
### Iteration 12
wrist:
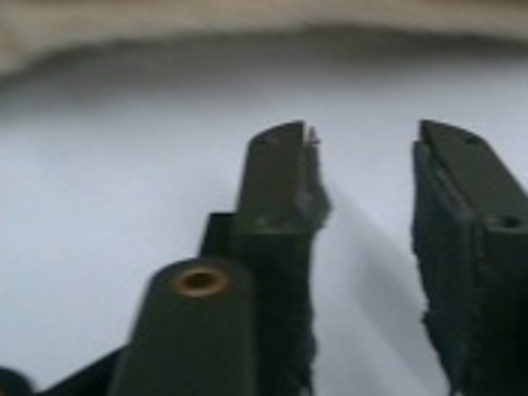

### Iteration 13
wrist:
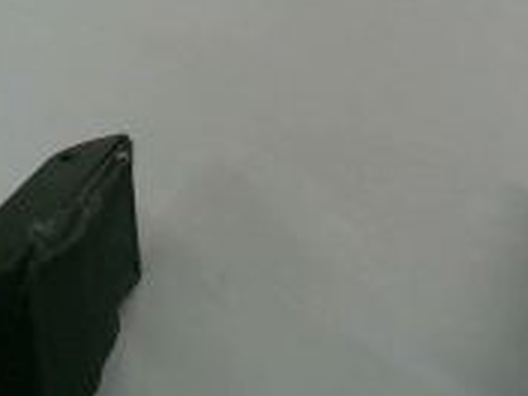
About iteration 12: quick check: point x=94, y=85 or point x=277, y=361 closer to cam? Point x=277, y=361.
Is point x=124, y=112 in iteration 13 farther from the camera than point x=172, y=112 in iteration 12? No.
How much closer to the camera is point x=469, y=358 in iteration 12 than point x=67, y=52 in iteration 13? 0.052 m.
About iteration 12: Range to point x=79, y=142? Roughly 0.153 m.
